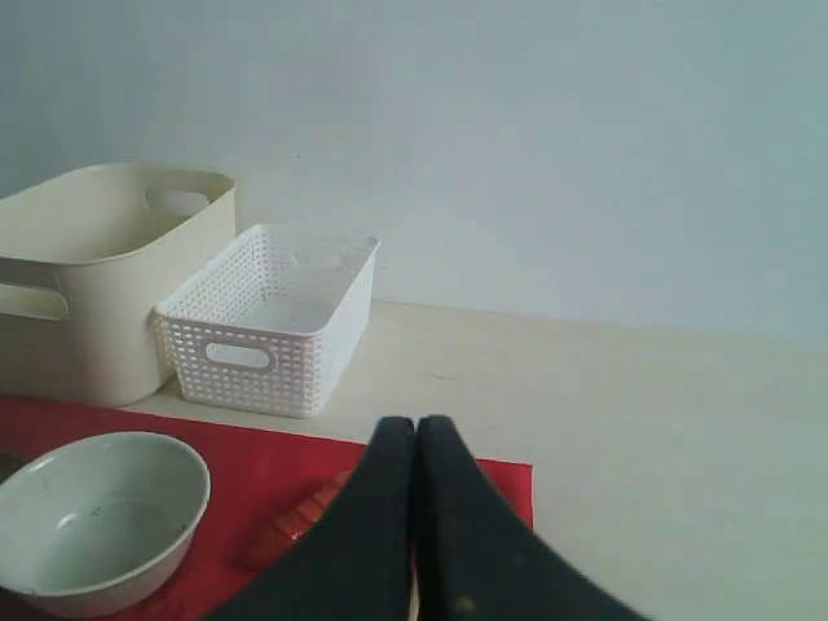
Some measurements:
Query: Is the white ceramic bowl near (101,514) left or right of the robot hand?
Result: Left
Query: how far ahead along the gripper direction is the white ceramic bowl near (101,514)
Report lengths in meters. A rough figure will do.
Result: Approx. 0.25 m
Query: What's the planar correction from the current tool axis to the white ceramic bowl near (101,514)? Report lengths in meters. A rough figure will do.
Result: Left by 0.21 m / down by 0.22 m
